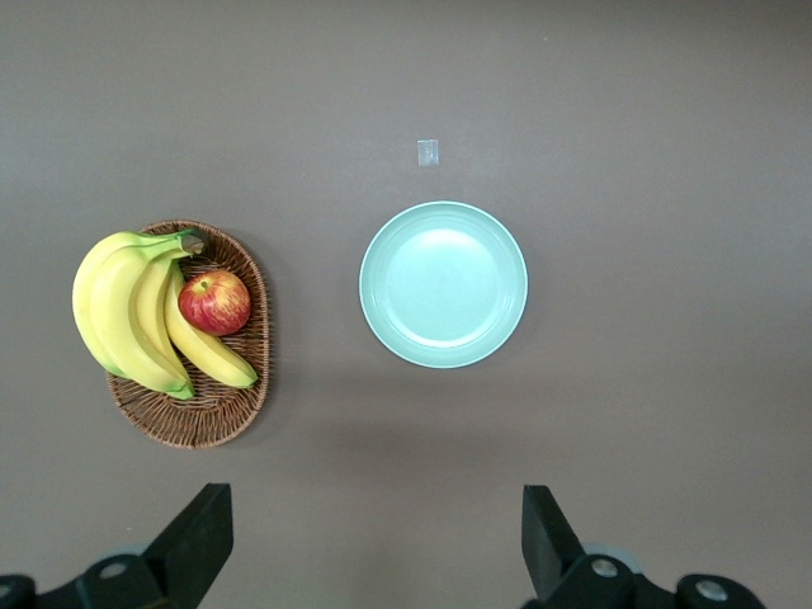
If a gripper is opened to exactly fit the red-yellow apple and then used on the mint-green plate at (x=444, y=272), would the opening be too wide or too narrow?
=> too narrow
Where should a robot be, right or left of the brown wicker basket at (x=209, y=419), to pull it away from the side edge of the picture it's nearest?
=> right
Is more or less of the red-yellow apple found on the photo's right half than on its left half?
=> less
